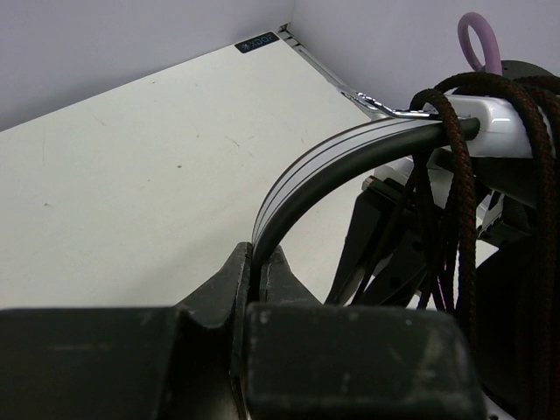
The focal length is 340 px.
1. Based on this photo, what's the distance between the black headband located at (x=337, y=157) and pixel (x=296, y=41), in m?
0.817 m
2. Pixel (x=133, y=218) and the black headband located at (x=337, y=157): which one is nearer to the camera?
The black headband located at (x=337, y=157)
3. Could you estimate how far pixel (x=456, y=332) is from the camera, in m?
0.033 m
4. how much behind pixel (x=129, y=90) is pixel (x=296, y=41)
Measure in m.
0.179 m
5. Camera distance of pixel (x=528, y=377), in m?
0.142 m
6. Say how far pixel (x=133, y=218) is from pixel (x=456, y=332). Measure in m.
0.546 m
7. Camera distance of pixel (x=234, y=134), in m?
0.635 m
